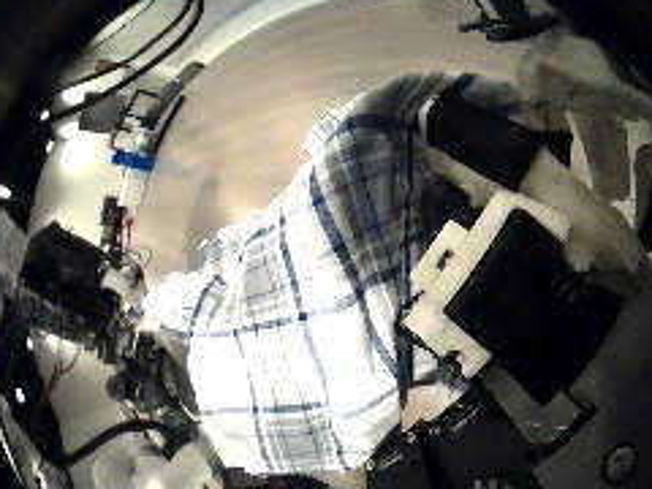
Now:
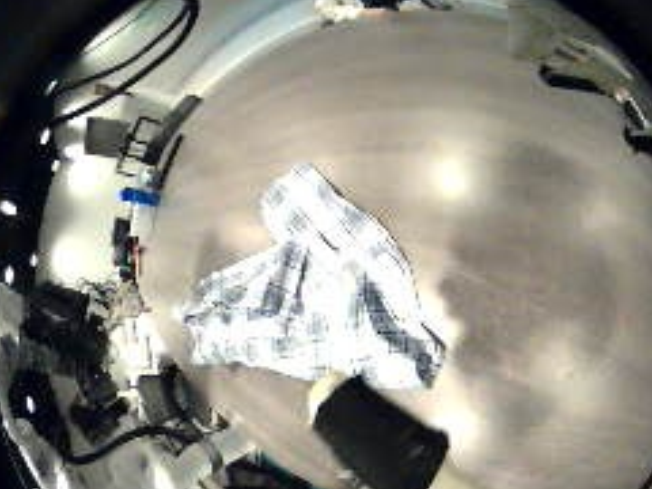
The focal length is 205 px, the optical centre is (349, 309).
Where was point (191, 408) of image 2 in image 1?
[181, 394]
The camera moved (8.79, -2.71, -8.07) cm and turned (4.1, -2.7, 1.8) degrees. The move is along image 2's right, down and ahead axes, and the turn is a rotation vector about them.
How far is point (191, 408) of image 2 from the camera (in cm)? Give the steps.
Same point in image 1: (181, 394)
Lens distortion: too large to triangulate
Depth by eye: about 130.1 cm
